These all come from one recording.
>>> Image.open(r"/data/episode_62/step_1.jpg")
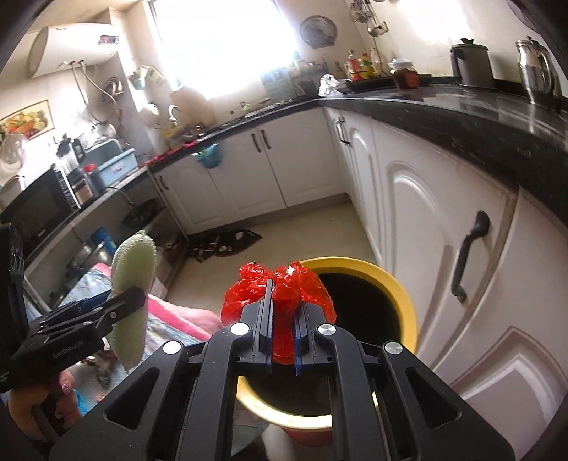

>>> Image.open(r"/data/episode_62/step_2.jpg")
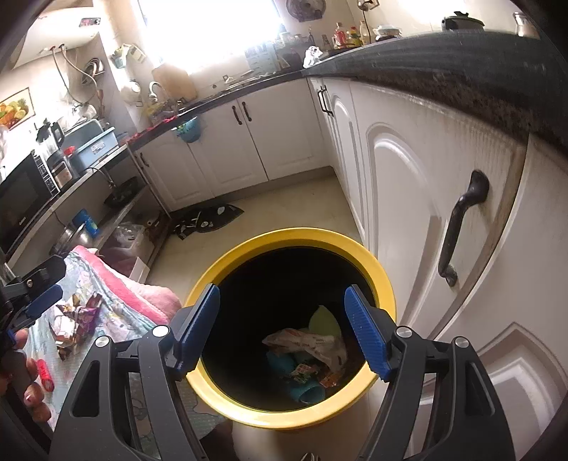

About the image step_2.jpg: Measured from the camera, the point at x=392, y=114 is 222 millimetres away.
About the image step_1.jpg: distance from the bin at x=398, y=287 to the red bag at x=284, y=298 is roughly 231 millimetres
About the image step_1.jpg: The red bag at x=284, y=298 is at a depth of 99 millimetres.
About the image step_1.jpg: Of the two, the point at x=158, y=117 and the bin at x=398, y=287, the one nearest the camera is the bin at x=398, y=287.
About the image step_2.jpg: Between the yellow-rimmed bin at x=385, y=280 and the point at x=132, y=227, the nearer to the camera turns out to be the yellow-rimmed bin at x=385, y=280.
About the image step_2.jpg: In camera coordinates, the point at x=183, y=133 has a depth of 1074 millimetres.
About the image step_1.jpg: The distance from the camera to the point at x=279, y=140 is 1217 millimetres.
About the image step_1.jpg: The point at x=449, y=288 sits 227 millimetres from the camera.
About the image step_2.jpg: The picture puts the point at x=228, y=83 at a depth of 1265 millimetres.
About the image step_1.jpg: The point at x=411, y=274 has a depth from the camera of 402 millimetres.
